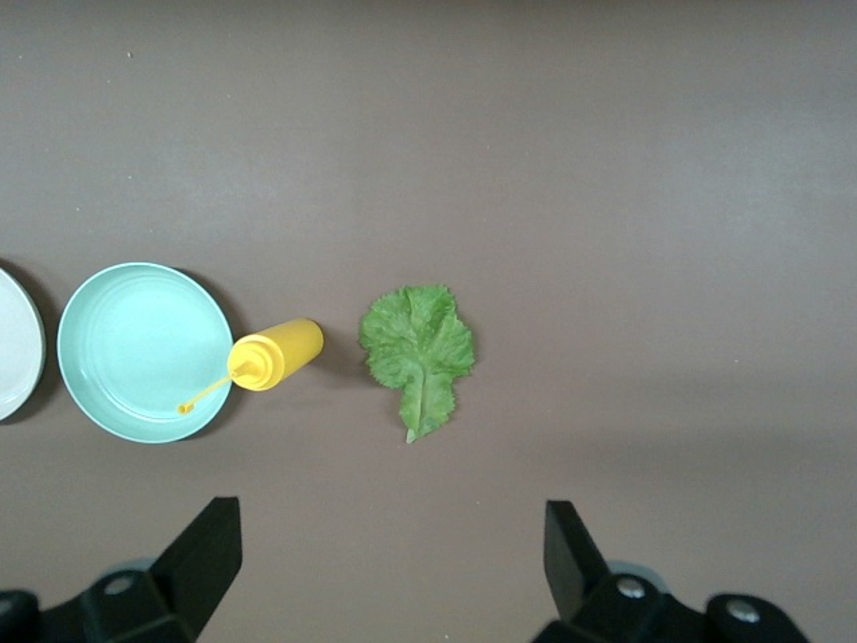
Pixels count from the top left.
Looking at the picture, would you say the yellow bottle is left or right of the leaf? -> left
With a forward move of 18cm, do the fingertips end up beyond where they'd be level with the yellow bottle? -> no
